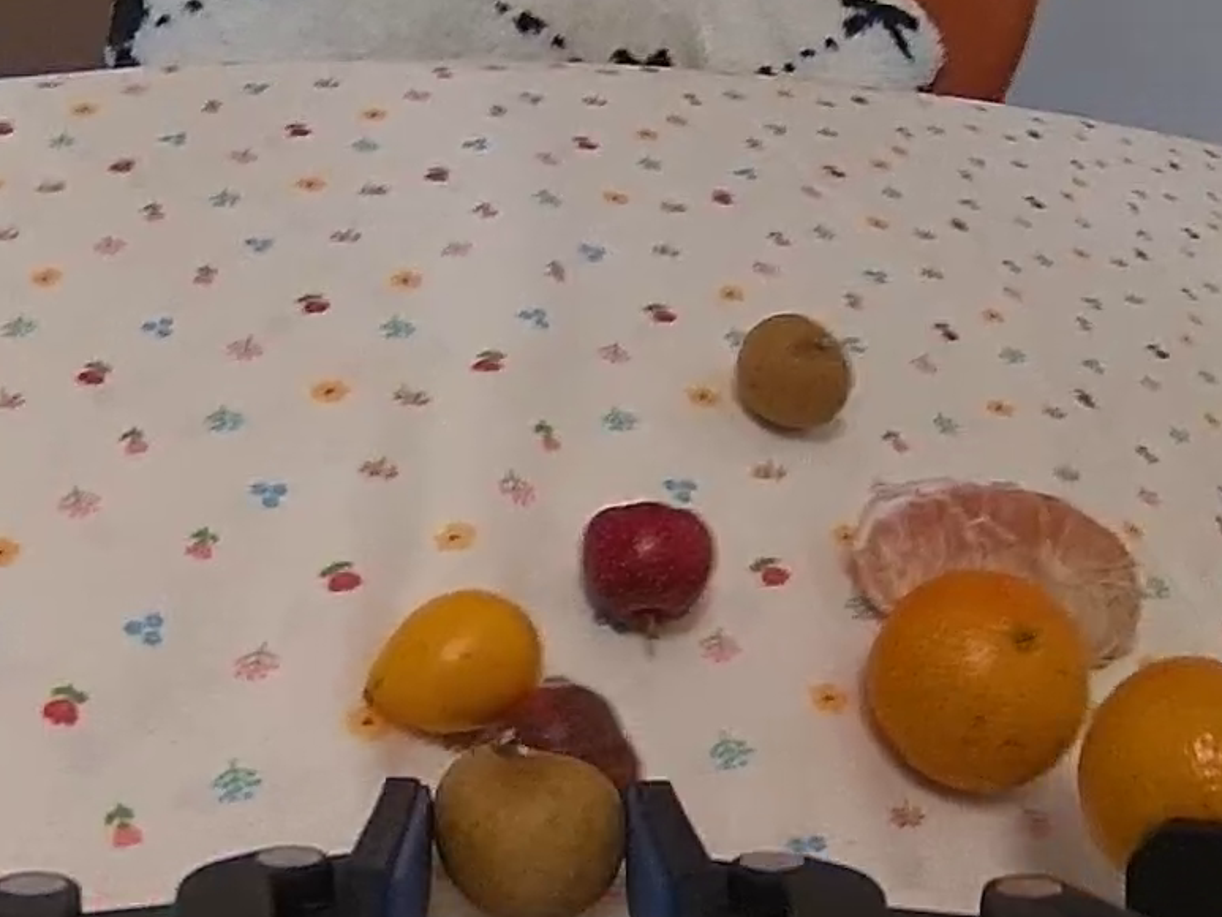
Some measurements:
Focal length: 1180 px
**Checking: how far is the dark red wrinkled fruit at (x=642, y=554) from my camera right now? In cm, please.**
21.2 centimeters.

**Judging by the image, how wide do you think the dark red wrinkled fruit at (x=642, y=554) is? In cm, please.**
2.4 centimeters.

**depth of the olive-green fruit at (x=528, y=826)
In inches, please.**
5.8 inches.

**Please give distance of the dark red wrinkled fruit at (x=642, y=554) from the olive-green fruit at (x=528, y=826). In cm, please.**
7.5 centimeters.

